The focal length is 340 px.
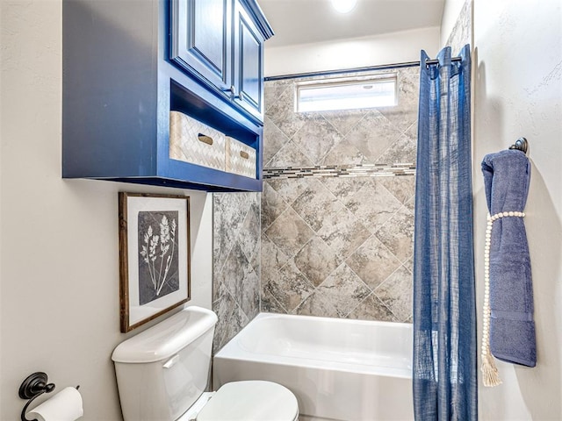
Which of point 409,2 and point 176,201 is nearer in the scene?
point 176,201

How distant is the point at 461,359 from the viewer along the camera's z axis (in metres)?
1.55

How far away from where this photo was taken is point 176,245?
1.68m

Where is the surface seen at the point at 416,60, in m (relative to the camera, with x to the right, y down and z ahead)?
(1.03, -1.14, 2.63)

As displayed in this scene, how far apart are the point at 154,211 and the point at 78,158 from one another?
474mm

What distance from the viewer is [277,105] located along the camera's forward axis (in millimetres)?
2938

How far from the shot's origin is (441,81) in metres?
1.61

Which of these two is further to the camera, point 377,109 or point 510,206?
point 377,109

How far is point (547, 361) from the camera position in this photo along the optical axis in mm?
862

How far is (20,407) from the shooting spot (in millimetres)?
955

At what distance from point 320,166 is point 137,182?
1748mm

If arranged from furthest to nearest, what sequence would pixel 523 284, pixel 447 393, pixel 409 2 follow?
pixel 409 2
pixel 447 393
pixel 523 284

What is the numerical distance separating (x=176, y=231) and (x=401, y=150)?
1.84m

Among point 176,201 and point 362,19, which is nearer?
point 176,201

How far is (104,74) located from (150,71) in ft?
0.55

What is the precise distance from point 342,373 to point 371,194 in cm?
138

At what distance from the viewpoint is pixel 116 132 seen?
1035 millimetres

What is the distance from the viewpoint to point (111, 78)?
1.04 m

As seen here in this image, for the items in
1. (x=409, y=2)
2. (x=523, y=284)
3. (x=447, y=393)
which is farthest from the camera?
(x=409, y=2)

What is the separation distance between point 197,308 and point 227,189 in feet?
2.05

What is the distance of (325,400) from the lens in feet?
6.26

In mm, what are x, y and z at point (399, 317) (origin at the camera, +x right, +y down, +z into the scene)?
(928, 838, 2707)

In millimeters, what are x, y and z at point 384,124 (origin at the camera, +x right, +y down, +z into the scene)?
(807, -669, 2693)
